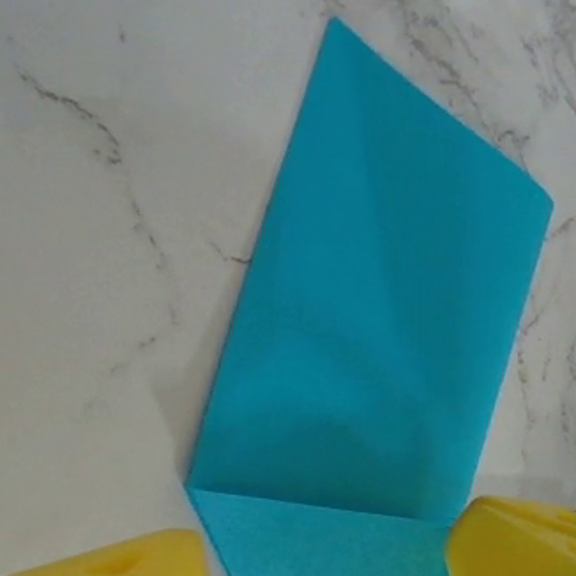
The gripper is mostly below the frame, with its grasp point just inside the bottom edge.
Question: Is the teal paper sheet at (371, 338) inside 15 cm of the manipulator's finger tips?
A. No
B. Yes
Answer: B

